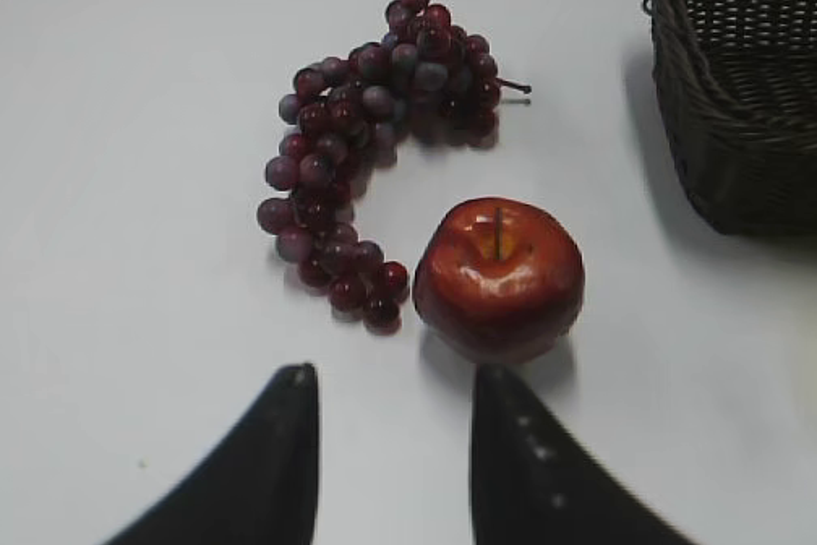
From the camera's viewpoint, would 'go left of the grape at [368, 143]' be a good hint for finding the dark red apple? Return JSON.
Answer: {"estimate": "no"}
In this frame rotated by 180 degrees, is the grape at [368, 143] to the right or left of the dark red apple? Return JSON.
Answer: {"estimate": "right"}
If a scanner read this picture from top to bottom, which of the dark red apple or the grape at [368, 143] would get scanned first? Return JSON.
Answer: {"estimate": "the grape"}
